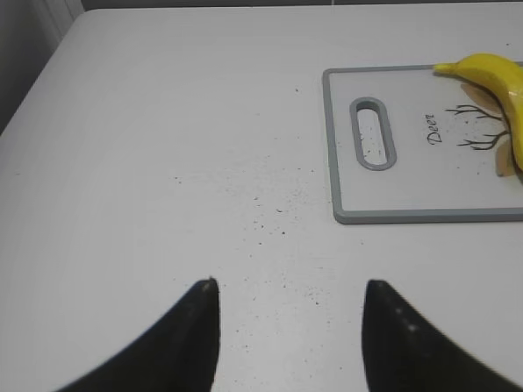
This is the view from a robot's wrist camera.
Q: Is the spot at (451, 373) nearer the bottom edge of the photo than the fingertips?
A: Yes
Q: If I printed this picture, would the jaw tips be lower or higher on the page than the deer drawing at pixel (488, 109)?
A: Lower
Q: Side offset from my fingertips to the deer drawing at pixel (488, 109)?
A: 22.2 cm right
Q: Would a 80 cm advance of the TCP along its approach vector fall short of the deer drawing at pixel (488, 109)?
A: No
